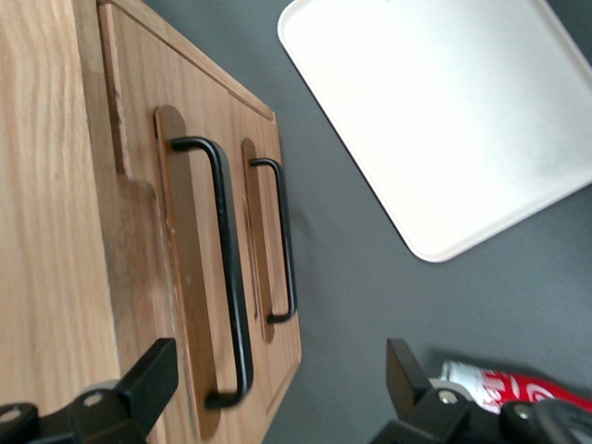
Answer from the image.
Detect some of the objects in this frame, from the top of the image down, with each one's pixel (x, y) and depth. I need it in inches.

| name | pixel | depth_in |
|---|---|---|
| white tray | [465, 120] | 16.6 |
| wooden cabinet | [117, 231] | 6.6 |
| red soda can | [490, 389] | 16.0 |

